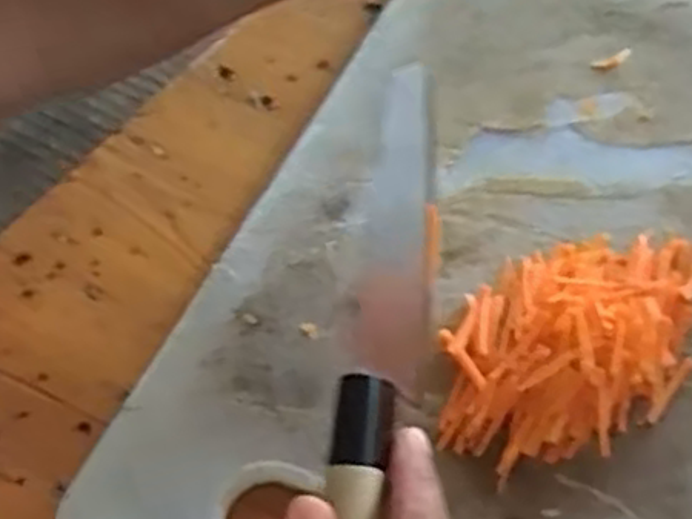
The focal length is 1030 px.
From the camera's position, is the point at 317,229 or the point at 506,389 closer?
the point at 506,389

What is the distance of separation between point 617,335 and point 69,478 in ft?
0.73

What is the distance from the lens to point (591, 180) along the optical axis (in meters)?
0.47

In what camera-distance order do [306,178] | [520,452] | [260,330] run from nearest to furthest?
1. [520,452]
2. [260,330]
3. [306,178]

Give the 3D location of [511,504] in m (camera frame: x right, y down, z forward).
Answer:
(0.063, 0.094, 0.383)

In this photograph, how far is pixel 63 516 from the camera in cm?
40.0

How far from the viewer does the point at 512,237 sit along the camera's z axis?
1.504ft

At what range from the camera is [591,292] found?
1.363ft

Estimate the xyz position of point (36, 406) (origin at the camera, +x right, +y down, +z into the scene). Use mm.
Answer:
(-128, 62, 441)

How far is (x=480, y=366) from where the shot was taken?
411 mm

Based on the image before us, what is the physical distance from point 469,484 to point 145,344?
0.15m

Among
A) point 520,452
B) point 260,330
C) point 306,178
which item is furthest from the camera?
point 306,178

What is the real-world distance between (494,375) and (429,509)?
99 mm

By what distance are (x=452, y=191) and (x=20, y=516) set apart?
0.753ft

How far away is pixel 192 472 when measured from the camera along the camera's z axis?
1.312ft

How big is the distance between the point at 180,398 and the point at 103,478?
0.04 metres

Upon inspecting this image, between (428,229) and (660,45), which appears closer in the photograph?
(428,229)

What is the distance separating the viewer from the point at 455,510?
1.261ft

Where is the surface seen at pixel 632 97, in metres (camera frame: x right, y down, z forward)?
(0.142, -0.081, 0.503)

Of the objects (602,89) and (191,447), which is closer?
(191,447)

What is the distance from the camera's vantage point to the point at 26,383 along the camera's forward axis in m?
0.45

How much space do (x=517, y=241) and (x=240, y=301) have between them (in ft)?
0.41

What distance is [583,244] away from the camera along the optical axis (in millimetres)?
447
